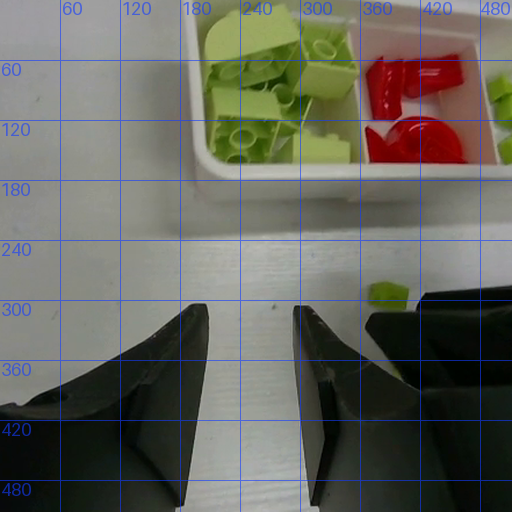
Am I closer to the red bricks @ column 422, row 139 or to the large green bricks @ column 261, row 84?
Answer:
large green bricks
